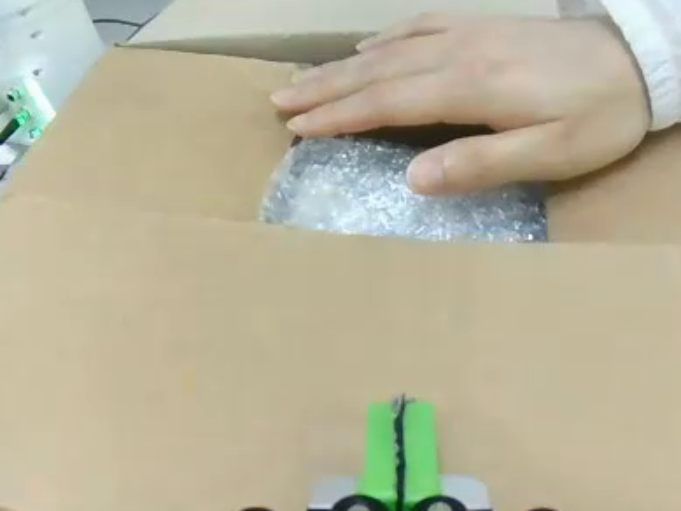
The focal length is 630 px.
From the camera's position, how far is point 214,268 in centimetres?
20.0

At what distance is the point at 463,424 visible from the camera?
15.6 centimetres

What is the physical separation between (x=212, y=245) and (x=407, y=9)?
0.593ft

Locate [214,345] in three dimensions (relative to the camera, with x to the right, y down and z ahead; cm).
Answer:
(-3.7, 2.6, 18.1)

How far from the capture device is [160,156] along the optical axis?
26.1 cm

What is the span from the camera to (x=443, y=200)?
0.780ft

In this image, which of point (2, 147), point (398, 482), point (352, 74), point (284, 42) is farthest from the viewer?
point (2, 147)

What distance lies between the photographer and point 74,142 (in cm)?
26.9

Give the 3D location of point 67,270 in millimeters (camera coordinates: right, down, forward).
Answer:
(-97, 5, 208)

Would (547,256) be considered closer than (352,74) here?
Yes

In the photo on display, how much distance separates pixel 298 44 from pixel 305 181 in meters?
0.096

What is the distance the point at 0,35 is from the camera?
0.599 meters

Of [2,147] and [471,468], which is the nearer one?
[471,468]

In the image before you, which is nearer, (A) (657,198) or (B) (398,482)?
(B) (398,482)

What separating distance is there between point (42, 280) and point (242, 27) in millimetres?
178

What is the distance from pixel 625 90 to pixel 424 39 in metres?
0.087

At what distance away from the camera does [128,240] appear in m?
0.213

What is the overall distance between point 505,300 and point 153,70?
0.722 feet

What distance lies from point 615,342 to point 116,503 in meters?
0.145

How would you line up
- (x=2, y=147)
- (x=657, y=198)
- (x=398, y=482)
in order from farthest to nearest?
(x=2, y=147) > (x=657, y=198) > (x=398, y=482)

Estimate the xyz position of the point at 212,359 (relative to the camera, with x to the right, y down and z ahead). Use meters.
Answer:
(-0.037, 0.030, 0.178)

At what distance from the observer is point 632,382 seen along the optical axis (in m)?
0.155

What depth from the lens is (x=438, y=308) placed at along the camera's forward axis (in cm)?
18.0
